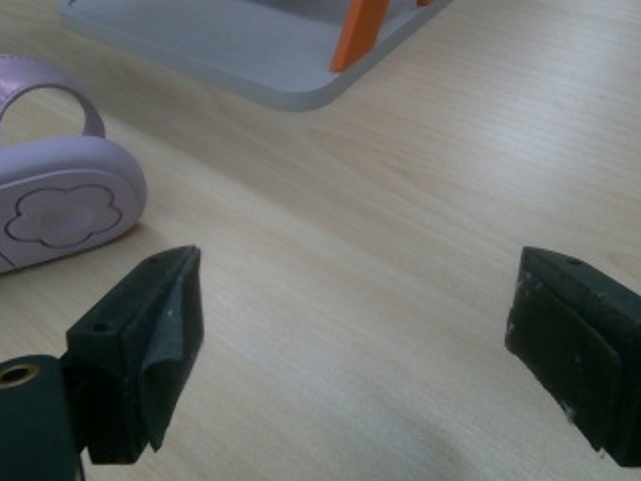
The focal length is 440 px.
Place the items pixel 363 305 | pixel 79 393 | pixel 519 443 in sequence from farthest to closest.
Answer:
pixel 363 305, pixel 519 443, pixel 79 393

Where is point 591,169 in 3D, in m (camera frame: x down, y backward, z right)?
(-0.034, -0.207, 0.129)

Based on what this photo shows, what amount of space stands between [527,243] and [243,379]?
0.125m

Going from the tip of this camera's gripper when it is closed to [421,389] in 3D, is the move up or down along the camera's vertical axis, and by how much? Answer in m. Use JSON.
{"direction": "down", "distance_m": 0.042}

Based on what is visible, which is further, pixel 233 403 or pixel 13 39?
pixel 13 39

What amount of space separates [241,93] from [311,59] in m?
0.047

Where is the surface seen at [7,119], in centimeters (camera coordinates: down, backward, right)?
(-6.8, -24.0, -17.5)

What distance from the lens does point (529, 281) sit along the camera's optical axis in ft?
0.295

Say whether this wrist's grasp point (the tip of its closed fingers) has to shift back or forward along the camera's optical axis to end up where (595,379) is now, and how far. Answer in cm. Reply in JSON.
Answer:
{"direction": "back", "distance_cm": 4.1}

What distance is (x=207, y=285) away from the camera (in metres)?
0.167

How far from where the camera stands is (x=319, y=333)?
0.505 ft

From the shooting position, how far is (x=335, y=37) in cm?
27.4

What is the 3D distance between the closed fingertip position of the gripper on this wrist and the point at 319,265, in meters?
0.061

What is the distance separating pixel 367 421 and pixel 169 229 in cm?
11.2

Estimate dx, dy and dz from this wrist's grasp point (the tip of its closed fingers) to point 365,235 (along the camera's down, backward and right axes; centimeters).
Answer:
(-0.9, -7.0, 1.1)

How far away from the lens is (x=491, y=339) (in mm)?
152

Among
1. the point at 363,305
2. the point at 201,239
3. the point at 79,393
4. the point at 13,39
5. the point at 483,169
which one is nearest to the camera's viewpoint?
the point at 79,393

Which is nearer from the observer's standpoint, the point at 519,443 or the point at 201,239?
the point at 519,443

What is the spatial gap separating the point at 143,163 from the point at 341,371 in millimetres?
141

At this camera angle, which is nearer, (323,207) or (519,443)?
(519,443)

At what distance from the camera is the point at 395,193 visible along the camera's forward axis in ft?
0.649

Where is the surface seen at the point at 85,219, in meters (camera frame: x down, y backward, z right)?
(-0.008, -0.160, -0.087)

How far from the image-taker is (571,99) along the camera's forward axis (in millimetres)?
244

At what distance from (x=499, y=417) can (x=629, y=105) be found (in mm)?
202

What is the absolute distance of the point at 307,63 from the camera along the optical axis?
0.833 feet

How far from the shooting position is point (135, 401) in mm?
66

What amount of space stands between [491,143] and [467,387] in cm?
13.0
